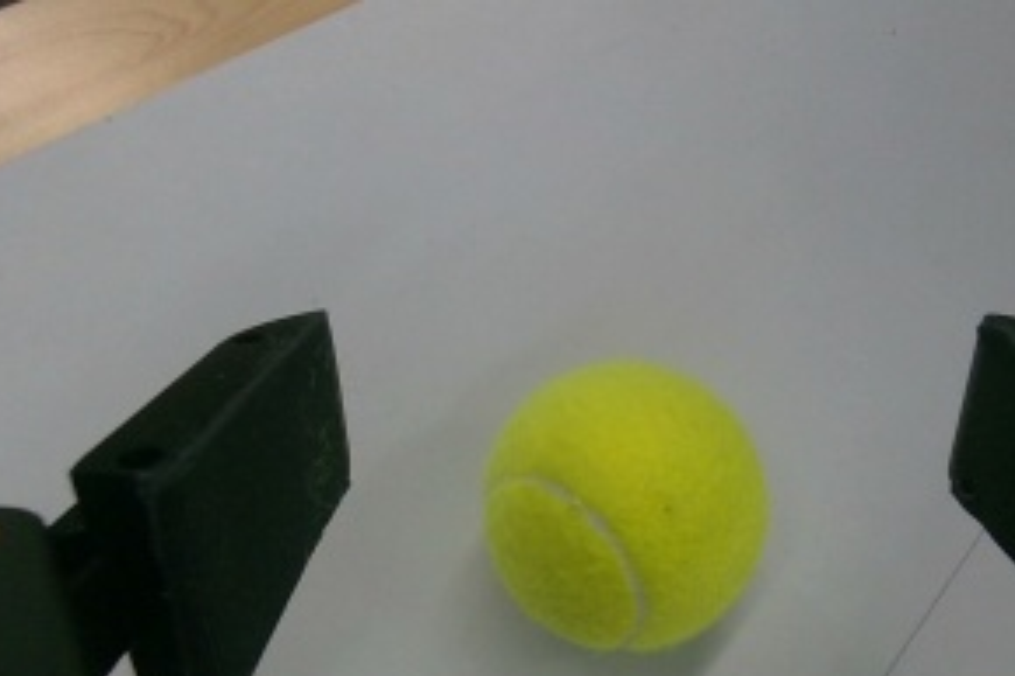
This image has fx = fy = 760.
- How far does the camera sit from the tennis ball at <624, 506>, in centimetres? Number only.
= 14.9
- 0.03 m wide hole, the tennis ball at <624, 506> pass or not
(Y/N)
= N
